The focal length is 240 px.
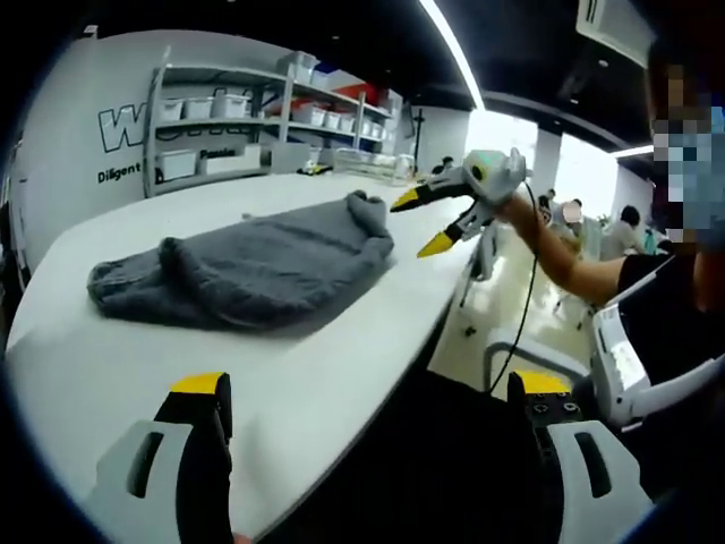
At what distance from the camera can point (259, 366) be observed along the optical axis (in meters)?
0.16

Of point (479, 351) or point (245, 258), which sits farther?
point (479, 351)

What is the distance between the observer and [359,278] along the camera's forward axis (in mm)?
288

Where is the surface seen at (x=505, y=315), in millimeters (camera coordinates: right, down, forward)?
(1126, 363, 1710)

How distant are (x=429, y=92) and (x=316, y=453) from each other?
635.5 cm

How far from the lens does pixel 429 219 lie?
633mm

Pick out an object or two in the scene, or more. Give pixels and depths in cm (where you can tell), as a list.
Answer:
- white table [102,374]
- grey towel [254,273]: 26.2 cm

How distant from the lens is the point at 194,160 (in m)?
1.74

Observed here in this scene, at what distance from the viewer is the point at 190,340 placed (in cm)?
16.1

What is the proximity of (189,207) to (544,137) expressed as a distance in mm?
6395

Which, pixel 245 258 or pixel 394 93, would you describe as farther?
pixel 394 93

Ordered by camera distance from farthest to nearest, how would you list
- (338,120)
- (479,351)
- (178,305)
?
1. (338,120)
2. (479,351)
3. (178,305)

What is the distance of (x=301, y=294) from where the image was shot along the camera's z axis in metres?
0.24

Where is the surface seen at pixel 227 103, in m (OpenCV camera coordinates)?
(-1.336, -1.588, 1.570)

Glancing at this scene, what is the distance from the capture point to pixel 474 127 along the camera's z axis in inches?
184.43

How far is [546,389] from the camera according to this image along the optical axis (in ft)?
0.25

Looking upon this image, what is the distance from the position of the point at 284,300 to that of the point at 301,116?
131.70 inches

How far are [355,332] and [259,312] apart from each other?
0.09 meters
